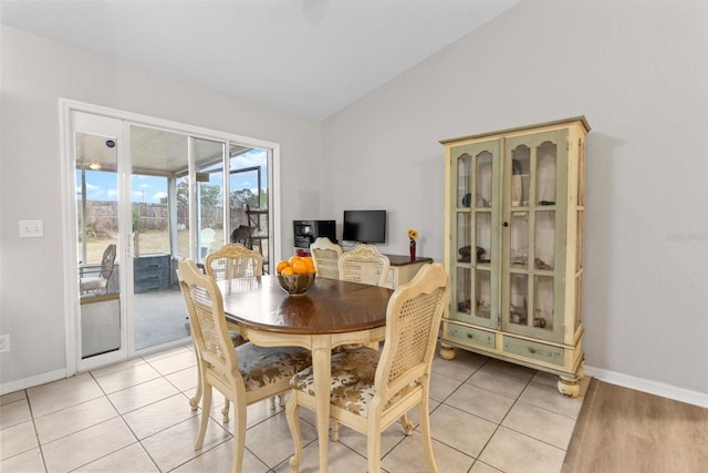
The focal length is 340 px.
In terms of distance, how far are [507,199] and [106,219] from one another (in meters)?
3.25

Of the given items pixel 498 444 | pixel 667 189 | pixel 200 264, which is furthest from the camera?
pixel 200 264

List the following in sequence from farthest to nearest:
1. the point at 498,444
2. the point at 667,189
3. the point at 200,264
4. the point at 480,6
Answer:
the point at 200,264 > the point at 480,6 > the point at 667,189 > the point at 498,444

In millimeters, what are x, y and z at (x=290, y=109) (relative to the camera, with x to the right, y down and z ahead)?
(-753, -1506, 3984)

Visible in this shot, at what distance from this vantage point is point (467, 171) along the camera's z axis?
2.78 metres

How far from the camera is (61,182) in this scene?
2.52m

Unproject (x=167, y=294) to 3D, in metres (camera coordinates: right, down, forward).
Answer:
(-1.82, 0.56, 3.29)

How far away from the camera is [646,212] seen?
2365 millimetres

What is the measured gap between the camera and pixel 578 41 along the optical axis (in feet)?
8.51

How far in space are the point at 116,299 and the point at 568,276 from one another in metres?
3.57

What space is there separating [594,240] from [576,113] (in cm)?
99

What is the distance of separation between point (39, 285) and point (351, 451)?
98.6 inches

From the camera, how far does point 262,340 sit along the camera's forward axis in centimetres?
149

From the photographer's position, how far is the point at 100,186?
277cm

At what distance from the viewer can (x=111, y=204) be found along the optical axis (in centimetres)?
283

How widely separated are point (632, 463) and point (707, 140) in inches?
79.6

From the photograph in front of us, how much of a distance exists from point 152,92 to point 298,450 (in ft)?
9.99

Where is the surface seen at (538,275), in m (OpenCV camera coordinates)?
(1.35, 0.28, 2.46)

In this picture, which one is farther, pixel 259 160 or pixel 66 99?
pixel 259 160

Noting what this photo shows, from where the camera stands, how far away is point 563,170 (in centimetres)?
229

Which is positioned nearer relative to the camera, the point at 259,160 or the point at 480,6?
the point at 480,6

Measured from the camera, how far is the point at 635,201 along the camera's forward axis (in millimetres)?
2404
